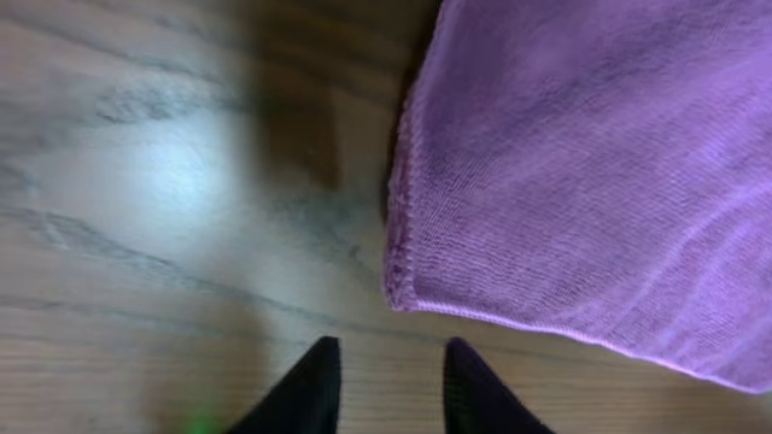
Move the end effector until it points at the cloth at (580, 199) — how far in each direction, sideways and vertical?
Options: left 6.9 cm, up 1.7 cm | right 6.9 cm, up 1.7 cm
right 6.9 cm, up 1.7 cm
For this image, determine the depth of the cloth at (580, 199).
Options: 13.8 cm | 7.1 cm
13.8 cm
